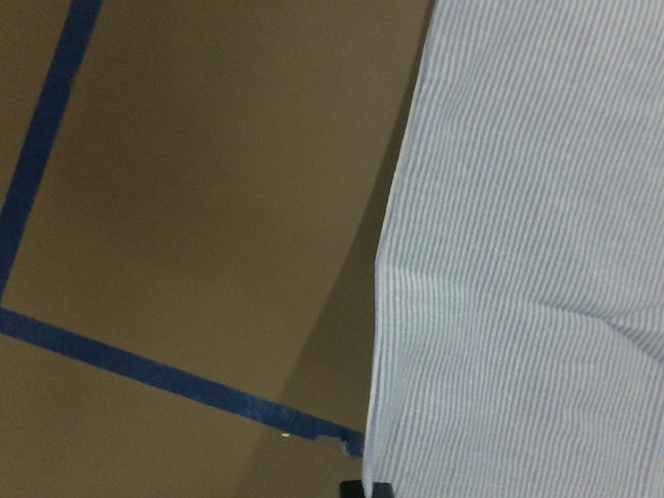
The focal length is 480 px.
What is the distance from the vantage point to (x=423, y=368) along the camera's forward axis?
0.630 feet

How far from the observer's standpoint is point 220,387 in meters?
0.191

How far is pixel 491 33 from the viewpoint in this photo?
0.181 meters

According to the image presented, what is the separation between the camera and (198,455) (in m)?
0.191

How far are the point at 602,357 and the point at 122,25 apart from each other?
22.6cm

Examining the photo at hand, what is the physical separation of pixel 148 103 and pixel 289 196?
0.062m

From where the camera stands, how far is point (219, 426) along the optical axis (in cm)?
19.1

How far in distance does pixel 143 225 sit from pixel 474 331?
135mm

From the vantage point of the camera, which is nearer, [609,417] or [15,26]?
[15,26]

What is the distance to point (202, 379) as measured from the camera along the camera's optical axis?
0.624 ft

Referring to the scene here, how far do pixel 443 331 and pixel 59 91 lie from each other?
0.170 metres

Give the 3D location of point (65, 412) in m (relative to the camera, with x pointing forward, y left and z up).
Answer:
(0.189, 0.105, -0.063)

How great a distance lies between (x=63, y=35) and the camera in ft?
0.569

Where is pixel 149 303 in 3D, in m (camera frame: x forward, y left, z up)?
(0.186, 0.070, -0.020)

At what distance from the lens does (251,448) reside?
0.192 m

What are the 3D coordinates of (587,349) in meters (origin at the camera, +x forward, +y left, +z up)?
(0.197, -0.104, -0.040)

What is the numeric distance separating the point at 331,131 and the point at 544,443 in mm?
154

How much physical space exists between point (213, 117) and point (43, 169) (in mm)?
66

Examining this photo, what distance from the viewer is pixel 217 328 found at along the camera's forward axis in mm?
188
